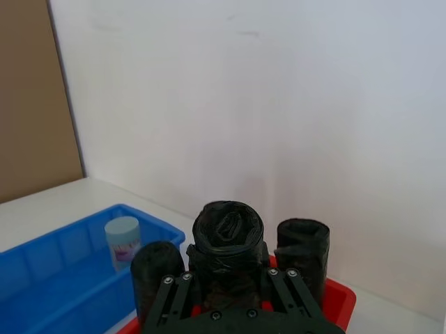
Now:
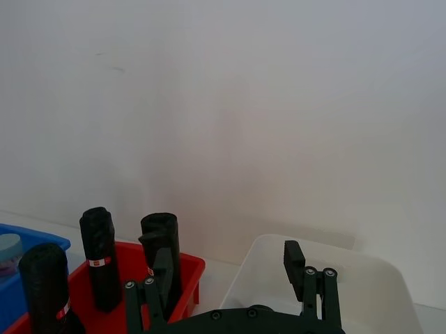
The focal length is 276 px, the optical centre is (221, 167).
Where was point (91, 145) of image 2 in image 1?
[213, 128]
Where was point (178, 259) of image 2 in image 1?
[322, 287]
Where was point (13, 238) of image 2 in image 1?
[132, 222]
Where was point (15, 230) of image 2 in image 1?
[135, 214]
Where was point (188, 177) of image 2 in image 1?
[330, 173]
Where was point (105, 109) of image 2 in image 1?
[231, 86]
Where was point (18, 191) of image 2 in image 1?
[142, 175]
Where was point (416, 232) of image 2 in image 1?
out of view
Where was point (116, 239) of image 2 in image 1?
hidden
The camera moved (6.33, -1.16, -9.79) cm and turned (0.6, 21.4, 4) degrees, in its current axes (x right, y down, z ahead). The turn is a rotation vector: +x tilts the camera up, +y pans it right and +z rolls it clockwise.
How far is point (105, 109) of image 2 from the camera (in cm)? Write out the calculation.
Match in image 1: (231, 86)
Lens distortion: small
Corrected for the turn = (231, 86) rotated by (-0.6, -21.4, -4) degrees = (118, 87)
Parallax in y = 87 - 109 = -22 px
Pixels from centre = 87 - 167 = -80 px
Depth = (focal length * move down - pixels from centre * move ahead) / parallax = (276 * (-1.16) - (-80) * (-9.79)) / (-22) = (-320.16 - 783.2) / (-22) = -1103.36 / (-22) = 50.2 cm
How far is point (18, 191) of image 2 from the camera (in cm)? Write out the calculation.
Match in image 1: (142, 175)
Lens distortion: small
Corrected for the turn = (142, 175) rotated by (-0.6, -21.4, -4) degrees = (11, 191)
Parallax in x = 11 - 18 = -7 px, too small to triangulate
Estimated depth ≈ 64.3 cm
